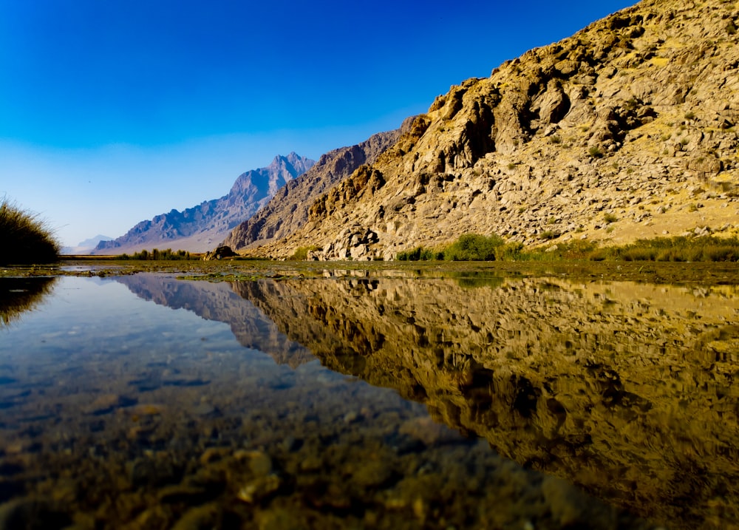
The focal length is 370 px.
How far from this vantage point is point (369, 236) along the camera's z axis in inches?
2395

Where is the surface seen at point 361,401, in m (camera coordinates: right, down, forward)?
(-0.07, 1.16, 3.13)

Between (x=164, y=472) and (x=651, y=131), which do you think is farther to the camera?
(x=651, y=131)

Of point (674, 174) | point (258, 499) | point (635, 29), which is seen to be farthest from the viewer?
point (635, 29)

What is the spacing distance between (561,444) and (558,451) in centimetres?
11

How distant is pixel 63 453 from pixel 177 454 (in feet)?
2.16

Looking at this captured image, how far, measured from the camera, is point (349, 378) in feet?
12.2

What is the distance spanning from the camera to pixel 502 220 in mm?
47094

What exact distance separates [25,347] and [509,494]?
18.7 feet

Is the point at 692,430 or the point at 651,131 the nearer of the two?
the point at 692,430

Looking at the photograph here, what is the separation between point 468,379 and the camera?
372 centimetres

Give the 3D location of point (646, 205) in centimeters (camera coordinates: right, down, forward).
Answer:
(2659, -567, 3519)

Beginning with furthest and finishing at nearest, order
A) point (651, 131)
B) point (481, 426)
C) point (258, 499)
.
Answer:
point (651, 131)
point (481, 426)
point (258, 499)

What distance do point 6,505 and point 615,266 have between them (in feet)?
84.6

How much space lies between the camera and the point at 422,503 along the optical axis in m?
1.87

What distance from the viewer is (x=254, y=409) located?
2.89m

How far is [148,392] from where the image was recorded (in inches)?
126

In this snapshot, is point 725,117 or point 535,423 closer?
point 535,423

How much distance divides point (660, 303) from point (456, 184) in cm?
5369

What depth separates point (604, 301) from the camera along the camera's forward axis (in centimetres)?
870

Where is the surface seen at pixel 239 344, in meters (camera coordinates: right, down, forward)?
(-1.76, 1.09, 5.00)

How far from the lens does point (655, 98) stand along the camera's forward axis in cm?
4891

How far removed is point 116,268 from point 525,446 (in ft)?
107
